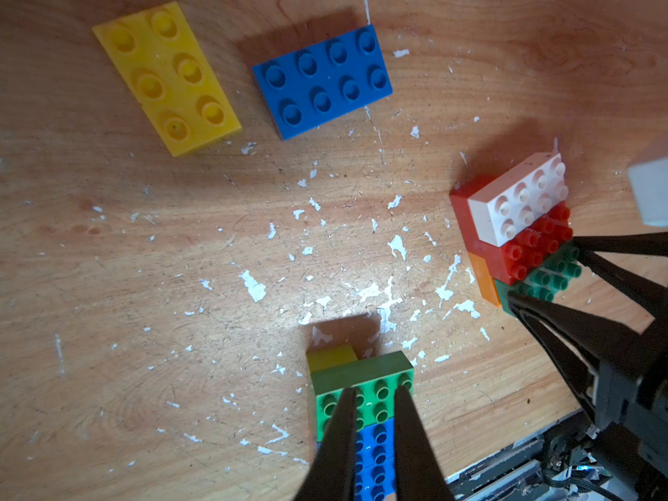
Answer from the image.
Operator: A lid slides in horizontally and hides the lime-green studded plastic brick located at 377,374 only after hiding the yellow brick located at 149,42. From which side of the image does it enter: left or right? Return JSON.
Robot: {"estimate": "left"}
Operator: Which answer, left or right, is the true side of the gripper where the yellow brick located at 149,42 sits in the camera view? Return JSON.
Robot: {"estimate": "left"}
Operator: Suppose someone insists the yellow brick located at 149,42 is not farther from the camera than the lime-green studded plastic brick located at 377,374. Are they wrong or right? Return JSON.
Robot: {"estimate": "right"}
